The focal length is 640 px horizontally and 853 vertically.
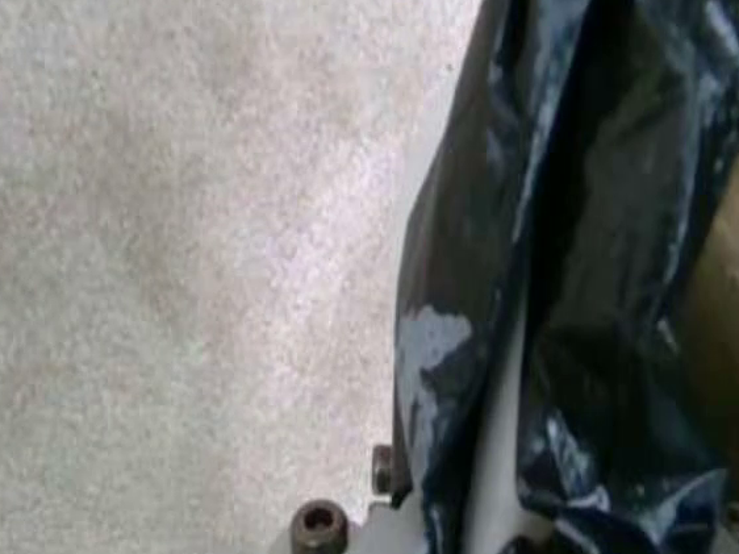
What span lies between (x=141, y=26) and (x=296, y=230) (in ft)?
0.41

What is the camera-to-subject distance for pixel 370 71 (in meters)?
0.46

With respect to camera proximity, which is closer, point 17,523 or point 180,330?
point 17,523

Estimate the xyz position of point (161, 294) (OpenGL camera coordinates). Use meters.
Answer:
(-0.111, -0.007, -0.358)

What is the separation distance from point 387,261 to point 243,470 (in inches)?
6.11

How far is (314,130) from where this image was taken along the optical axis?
0.43 m

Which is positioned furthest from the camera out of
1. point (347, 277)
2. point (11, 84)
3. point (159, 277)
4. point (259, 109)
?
point (347, 277)

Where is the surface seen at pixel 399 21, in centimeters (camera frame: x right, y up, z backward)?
(2.3, 13.9, -48.0)

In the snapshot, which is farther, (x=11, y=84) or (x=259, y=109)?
(x=259, y=109)

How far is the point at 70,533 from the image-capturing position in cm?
32.7

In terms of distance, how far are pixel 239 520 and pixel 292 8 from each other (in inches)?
9.45

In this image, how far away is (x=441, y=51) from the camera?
515 millimetres

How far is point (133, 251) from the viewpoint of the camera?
34.7cm

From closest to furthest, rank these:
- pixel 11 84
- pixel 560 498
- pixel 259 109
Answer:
pixel 560 498
pixel 11 84
pixel 259 109

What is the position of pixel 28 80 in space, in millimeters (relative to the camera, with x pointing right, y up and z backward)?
(-156, 67, -313)

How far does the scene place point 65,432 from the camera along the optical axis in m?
0.33

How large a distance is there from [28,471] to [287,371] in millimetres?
151

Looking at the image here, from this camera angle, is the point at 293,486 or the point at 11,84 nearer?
the point at 11,84

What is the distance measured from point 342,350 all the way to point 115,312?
0.16 meters

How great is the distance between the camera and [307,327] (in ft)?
1.40

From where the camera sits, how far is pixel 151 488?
35.6 cm

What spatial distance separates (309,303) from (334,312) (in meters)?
0.02

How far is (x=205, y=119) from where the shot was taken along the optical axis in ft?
1.23
